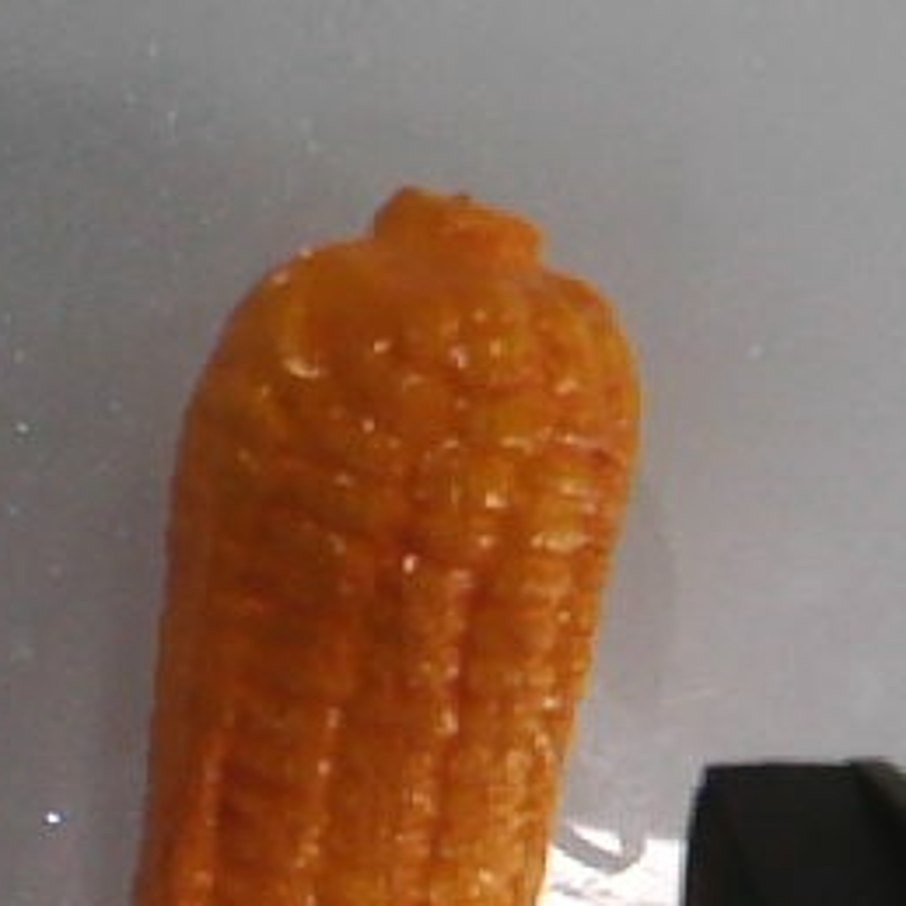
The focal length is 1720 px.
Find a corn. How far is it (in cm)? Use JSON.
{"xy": [411, 425], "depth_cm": 16.3}
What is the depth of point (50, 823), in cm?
20.8
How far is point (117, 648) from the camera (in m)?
0.21
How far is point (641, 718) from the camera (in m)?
0.21
